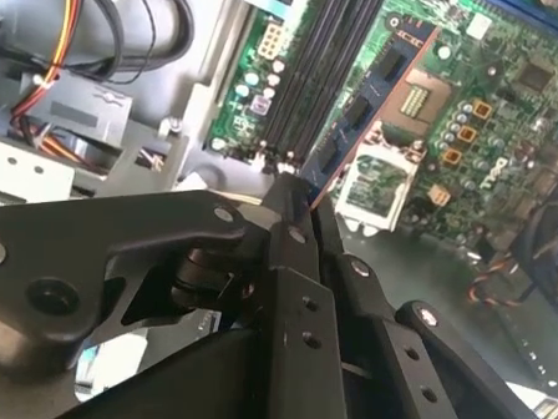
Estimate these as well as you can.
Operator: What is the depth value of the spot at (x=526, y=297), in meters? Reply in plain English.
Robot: The scene depth at the spot at (x=526, y=297) is 0.336 m.
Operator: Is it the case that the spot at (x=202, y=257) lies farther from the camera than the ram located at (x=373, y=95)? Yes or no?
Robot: no
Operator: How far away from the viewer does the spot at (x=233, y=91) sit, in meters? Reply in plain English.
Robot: The spot at (x=233, y=91) sits 0.327 m from the camera.
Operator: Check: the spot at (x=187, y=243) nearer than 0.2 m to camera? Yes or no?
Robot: yes
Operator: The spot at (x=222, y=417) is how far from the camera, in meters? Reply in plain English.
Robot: The image puts the spot at (x=222, y=417) at a depth of 0.069 m.
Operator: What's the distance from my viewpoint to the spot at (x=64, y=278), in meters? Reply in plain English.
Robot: The z-distance from the camera to the spot at (x=64, y=278) is 0.073 m.
